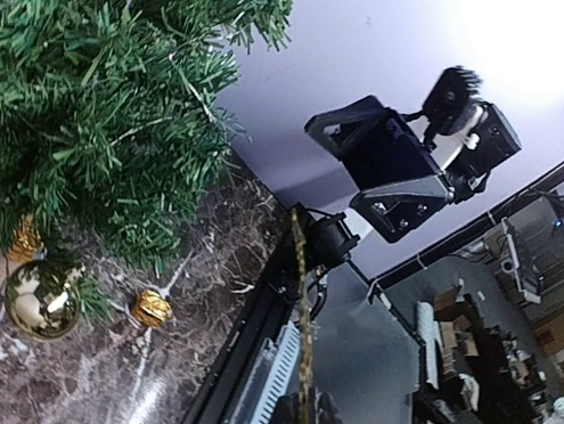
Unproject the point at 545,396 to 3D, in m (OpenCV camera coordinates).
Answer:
(2.626, 1.880, 3.017)

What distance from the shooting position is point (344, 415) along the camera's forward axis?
62.6 cm

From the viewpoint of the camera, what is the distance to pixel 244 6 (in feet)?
0.626

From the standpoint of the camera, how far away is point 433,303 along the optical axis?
11.899 ft

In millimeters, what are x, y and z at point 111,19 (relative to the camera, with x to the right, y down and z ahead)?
(-70, -77, 136)

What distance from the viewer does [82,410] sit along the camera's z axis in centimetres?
32.9

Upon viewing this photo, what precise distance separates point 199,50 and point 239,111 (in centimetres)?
72.8

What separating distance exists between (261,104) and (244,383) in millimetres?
593

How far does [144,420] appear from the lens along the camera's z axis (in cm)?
37.4

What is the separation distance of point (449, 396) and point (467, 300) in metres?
1.079

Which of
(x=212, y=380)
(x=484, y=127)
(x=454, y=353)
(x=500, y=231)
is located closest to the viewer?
(x=484, y=127)

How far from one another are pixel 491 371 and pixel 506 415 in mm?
592

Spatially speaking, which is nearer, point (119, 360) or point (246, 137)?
point (119, 360)

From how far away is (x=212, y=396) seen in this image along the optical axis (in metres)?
0.462

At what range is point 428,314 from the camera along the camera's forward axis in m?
3.332

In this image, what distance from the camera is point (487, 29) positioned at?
65.1 cm

